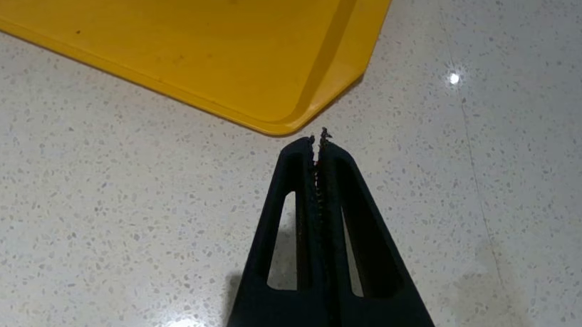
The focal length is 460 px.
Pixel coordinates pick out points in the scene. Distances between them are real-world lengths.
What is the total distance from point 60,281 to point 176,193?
0.313 feet

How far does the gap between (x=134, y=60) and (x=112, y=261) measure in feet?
0.488

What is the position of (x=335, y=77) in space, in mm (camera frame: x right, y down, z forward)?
(29, -59, 317)

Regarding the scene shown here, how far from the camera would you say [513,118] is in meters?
0.361

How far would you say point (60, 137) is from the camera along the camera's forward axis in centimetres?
32.1

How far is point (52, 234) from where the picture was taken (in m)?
0.302

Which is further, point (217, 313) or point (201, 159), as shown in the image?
point (201, 159)

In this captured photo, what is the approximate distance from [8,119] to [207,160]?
14.7cm

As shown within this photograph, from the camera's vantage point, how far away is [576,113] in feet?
1.212

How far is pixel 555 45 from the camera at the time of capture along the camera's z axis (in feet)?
1.255

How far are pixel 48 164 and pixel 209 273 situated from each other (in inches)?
5.39

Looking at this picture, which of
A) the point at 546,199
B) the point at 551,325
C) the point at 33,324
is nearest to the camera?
the point at 33,324

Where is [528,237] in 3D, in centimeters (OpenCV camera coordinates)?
(17.2, 5.4, 33.8)

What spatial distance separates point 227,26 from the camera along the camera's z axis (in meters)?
0.353

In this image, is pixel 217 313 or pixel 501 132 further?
pixel 501 132

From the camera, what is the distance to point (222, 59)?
13.60 inches

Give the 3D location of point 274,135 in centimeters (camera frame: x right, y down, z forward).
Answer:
(-1.2, -2.0, 32.9)

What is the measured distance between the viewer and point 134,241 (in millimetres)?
307

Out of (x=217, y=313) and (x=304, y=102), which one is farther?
(x=304, y=102)

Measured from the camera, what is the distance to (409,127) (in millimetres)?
349

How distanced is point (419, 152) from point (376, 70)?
7.3 centimetres

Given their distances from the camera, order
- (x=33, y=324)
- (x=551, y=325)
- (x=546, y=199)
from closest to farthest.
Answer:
(x=33, y=324)
(x=551, y=325)
(x=546, y=199)

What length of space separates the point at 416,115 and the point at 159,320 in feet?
0.775
